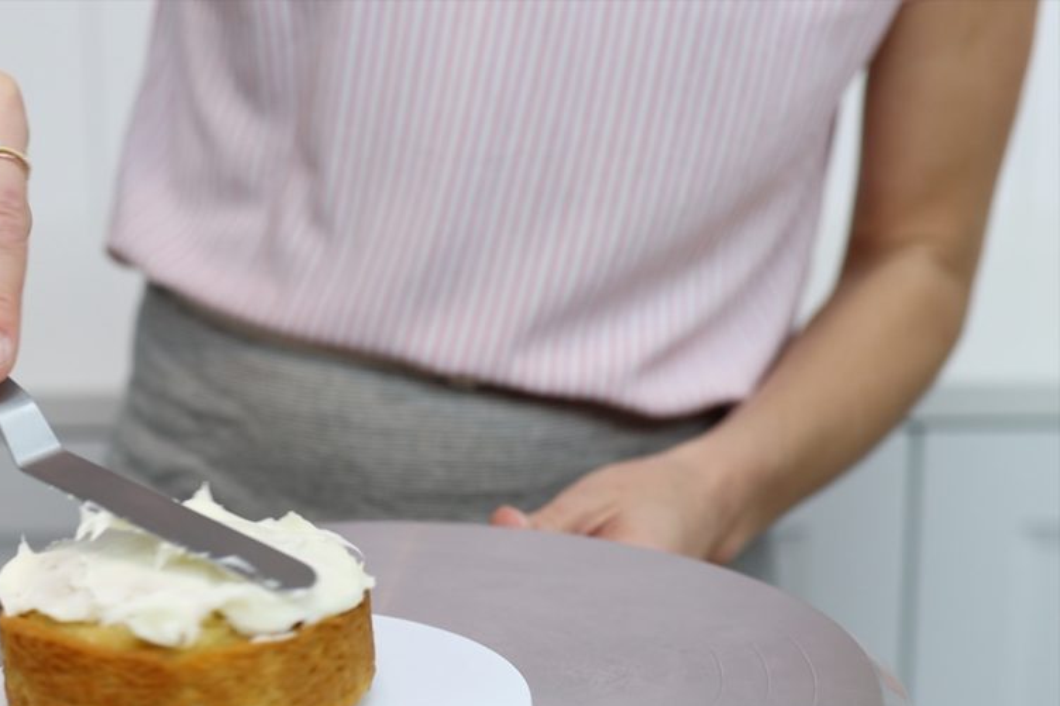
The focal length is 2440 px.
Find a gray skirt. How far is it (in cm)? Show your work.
Pixel: (347, 429)
Edge pixels: (126, 399), (702, 429)
Span in the image = √((702 - 126)² + (429 - 399)²) = 577 px
True span ≈ 23.4 cm
Depth = focal length · true span / span in the image = 2440 · 23.4 / 577 = 99.0 cm
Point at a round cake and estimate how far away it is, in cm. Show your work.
Pixel: (178, 644)
Edge pixels: (2, 647), (372, 641)
Span in the image = √((372 - 2)² + (647 - 641)²) = 370 px
True span ≈ 10.2 cm
Depth = focal length · true span / span in the image = 2440 · 10.2 / 370 = 67.3 cm
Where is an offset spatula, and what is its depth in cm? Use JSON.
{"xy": [69, 465], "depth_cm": 70.8}
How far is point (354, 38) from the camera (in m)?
0.941
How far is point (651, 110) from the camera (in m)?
0.954
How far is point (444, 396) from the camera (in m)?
0.979
